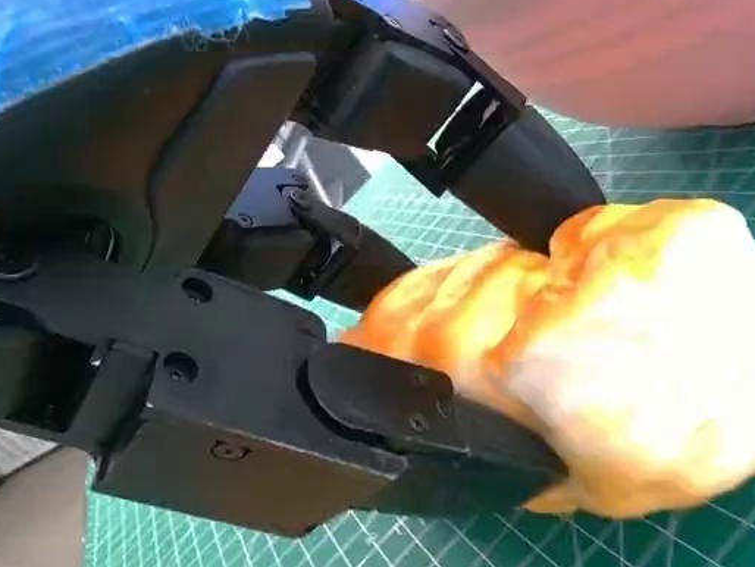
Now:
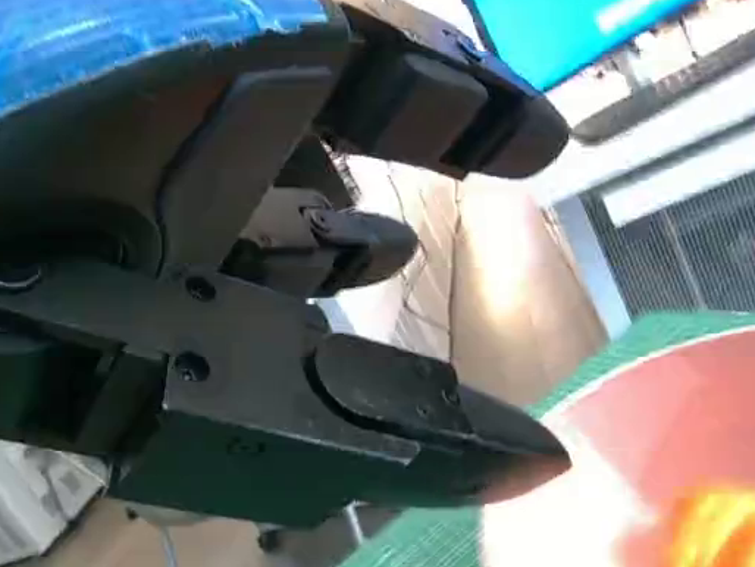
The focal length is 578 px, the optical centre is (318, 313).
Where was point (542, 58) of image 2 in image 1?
out of view
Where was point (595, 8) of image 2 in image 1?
out of view
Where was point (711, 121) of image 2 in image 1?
out of view
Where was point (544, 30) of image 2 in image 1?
out of view
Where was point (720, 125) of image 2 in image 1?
out of view
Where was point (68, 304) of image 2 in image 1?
on the gripper
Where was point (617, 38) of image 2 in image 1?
out of view
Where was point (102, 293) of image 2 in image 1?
on the gripper
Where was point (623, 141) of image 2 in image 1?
out of view
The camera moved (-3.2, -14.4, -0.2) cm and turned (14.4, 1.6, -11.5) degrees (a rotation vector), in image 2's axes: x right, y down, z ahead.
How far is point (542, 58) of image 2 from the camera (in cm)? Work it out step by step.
Match in image 1: out of view, so can't triangulate
Estimated depth ~ 100.0 cm
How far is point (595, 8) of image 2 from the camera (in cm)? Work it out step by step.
Match in image 1: out of view, so can't triangulate
Estimated depth ~ 96.2 cm
